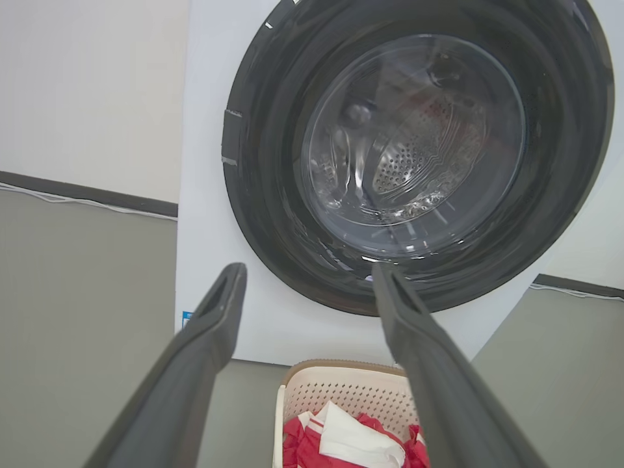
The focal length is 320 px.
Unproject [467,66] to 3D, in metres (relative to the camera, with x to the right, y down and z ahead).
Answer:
(0.190, -0.206, 0.379)

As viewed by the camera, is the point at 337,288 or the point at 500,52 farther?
the point at 337,288

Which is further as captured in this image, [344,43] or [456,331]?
[456,331]

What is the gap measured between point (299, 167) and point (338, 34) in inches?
6.36

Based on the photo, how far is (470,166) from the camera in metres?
0.47

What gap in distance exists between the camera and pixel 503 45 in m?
0.35

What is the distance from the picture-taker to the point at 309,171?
17.10 inches

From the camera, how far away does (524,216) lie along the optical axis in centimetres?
43.8

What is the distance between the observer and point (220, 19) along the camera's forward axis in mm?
323

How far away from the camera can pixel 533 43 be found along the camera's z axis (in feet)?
1.11

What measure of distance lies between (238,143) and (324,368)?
0.38m

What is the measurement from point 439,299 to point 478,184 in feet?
0.61

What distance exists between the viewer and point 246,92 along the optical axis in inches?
13.58

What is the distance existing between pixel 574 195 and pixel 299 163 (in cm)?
37.5

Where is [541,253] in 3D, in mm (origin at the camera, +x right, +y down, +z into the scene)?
(341, 29, 465)

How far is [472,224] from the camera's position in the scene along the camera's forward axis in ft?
1.53

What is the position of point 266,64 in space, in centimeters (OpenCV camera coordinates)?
(-4.8, -18.0, 32.9)

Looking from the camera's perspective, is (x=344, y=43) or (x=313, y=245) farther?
(x=313, y=245)

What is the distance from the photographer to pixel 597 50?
0.33m

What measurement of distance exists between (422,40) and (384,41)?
4.7cm

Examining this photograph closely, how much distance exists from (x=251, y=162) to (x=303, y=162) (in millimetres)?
71
